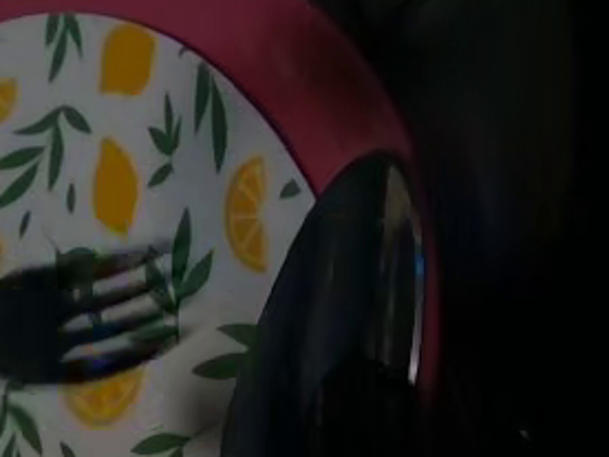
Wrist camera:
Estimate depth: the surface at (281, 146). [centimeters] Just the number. 14.8
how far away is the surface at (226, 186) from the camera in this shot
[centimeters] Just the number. 15.0
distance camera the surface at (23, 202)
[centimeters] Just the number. 17.1
